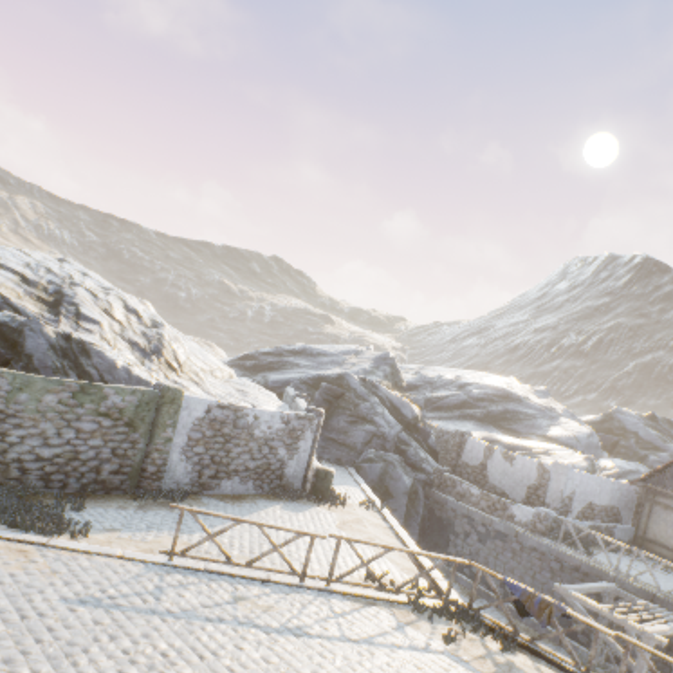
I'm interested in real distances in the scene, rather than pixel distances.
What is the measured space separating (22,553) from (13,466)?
375 cm

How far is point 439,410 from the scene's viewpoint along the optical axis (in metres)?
38.7

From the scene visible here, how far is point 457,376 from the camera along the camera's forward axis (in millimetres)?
44384

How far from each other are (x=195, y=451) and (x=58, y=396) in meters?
4.39

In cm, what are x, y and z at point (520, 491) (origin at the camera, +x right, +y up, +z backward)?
(851, -725, -2554)

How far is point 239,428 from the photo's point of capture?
737 inches

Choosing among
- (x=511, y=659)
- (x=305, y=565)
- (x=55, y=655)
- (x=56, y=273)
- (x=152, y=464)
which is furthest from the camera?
(x=56, y=273)

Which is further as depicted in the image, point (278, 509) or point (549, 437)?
point (549, 437)

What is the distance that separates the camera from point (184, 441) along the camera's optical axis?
17440mm

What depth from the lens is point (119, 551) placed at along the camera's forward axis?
40.1ft

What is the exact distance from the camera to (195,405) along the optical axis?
1755 centimetres

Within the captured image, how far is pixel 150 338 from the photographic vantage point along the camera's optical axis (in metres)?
25.6

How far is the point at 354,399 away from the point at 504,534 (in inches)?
414

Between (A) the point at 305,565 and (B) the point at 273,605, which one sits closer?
(B) the point at 273,605

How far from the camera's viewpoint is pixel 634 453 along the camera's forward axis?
41.2 m

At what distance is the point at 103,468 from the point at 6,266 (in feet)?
40.1

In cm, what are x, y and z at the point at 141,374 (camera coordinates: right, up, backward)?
(-624, -135, -1910)

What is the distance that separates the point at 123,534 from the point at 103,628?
429 cm

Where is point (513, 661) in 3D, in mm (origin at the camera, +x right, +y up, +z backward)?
(3638, -6693, -11133)

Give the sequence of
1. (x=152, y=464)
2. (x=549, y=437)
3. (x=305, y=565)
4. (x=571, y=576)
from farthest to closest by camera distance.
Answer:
(x=549, y=437) → (x=571, y=576) → (x=152, y=464) → (x=305, y=565)

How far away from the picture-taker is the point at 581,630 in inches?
796

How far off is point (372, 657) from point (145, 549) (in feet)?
18.6

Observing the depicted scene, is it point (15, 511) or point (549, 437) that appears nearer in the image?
point (15, 511)
